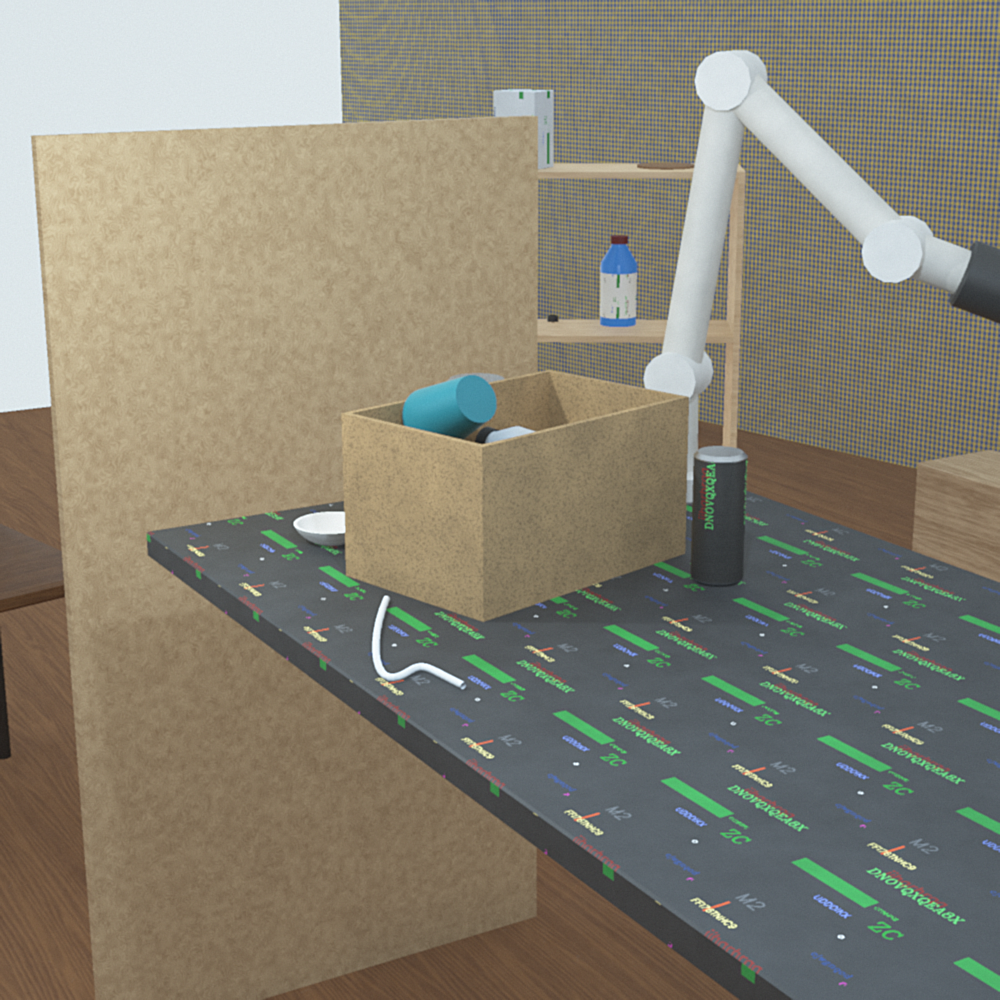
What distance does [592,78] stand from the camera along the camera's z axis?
19.934 ft

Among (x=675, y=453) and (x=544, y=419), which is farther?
(x=544, y=419)

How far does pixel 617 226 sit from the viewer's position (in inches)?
240.84

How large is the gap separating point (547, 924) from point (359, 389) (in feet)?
3.005

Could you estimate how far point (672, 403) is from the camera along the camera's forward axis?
1.796m

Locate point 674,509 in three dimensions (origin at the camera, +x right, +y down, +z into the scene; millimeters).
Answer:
(182, 10, 1832)

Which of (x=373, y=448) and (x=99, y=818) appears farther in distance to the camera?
(x=99, y=818)

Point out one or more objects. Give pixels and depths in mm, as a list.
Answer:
- cup (451, 407): 1737 mm

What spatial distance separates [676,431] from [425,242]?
677mm

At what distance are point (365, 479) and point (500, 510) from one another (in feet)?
0.550

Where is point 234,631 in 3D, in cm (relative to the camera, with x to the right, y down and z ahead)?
(-35.6, 17.6, 234.8)

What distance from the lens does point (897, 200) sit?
523.6 cm

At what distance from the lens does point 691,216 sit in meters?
1.960

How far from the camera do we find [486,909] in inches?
105.50

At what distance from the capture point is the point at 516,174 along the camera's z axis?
2.407m

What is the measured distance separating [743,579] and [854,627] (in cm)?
16.6

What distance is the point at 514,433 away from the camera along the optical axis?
5.932 feet

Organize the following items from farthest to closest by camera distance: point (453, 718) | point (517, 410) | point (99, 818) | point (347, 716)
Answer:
point (347, 716), point (99, 818), point (517, 410), point (453, 718)
